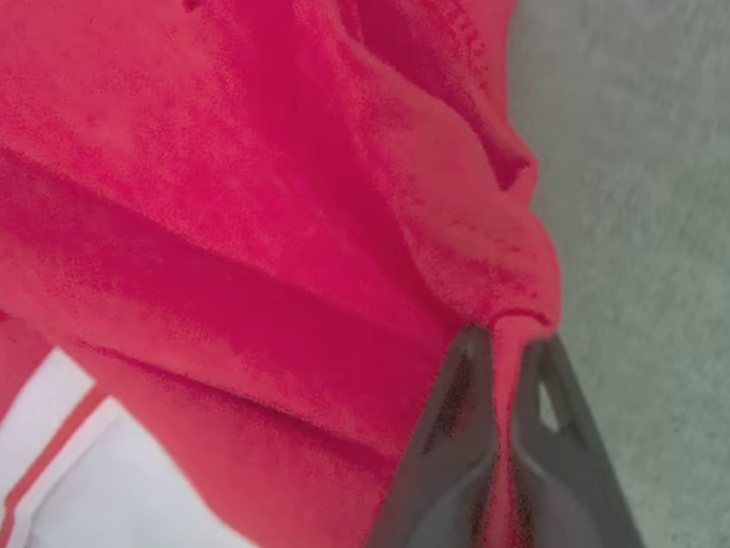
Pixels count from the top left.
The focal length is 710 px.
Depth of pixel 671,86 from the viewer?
Pixel 671,86 sits about 0.111 meters away.
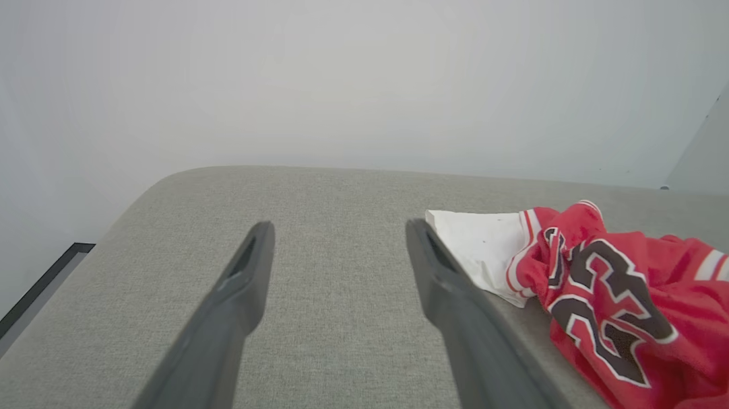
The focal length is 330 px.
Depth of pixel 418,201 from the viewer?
Pixel 418,201 sits about 0.418 meters away.
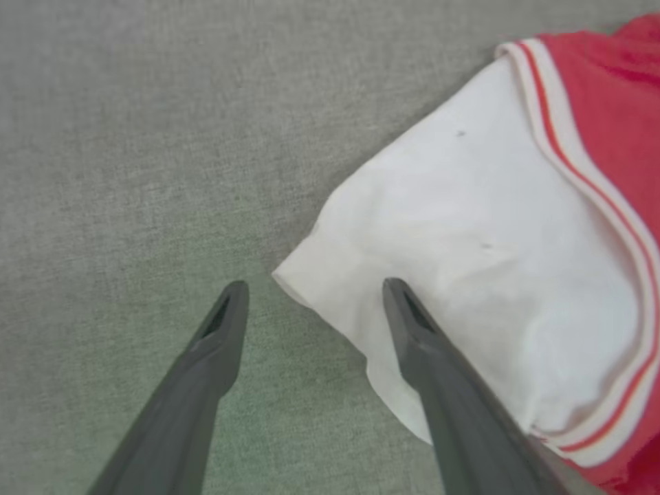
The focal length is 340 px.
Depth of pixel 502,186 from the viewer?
Pixel 502,186 sits about 0.132 meters away.
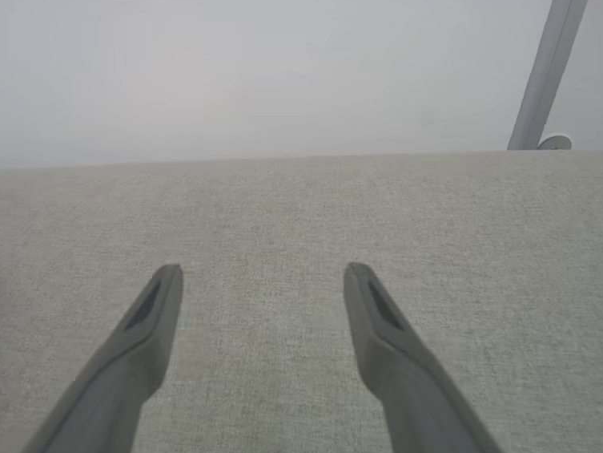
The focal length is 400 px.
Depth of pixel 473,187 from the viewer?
Pixel 473,187 sits about 0.318 meters away.
